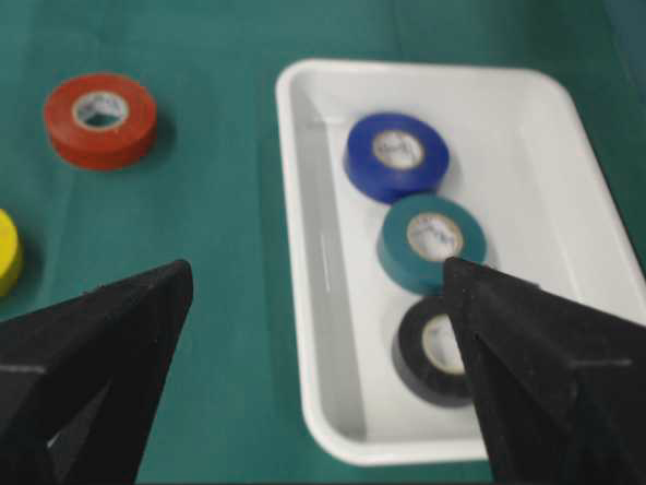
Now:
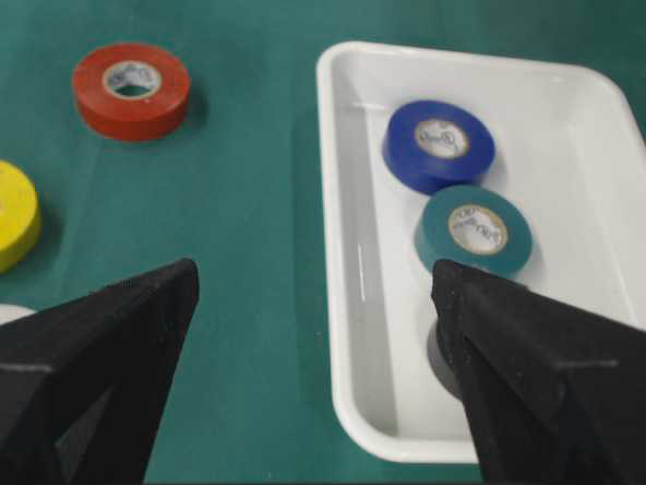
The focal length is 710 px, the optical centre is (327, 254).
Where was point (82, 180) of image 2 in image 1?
[58, 212]
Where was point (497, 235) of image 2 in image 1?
[453, 240]
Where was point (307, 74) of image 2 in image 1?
[267, 93]
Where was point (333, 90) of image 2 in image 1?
[292, 110]
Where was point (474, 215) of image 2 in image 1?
[431, 222]
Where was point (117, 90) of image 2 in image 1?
[87, 121]
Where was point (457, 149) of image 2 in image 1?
[414, 158]
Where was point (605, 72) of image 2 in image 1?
[550, 73]
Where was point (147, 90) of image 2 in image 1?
[116, 119]
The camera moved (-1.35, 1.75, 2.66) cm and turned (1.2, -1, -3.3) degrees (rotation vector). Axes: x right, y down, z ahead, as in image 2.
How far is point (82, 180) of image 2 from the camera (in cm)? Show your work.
In image 1: (58, 212)
Lens distortion: small
Corrected for the turn = (58, 212) rotated by (-1.2, 1, 3.3) degrees = (75, 212)
Disparity in y = 212 - 180 = 32 px
Pixels from centre = 212 - 254 = -42 px
Depth = (focal length · move down - pixels from centre · move ahead) / disparity = (710 · 1.75 - (-42) · 2.66) / 32 = (1242.5 - (-111.72)) / 32 = 1354.22 / 32 = 42.3 cm
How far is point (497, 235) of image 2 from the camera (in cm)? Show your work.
In image 1: (453, 240)
Lens distortion: small
Corrected for the turn = (453, 240) rotated by (-1.2, 1, 3.3) degrees = (466, 262)
Disparity in x = 466 - 497 = -31 px
Pixels from centre = 466 - 327 = 139 px
Depth = (focal length · move right - pixels from centre · move ahead) / disparity = (710 · (-1.35) - 139 · 2.66) / (-31) = (-958.5 - 369.74) / (-31) = -1328.24 / (-31) = 42.8 cm
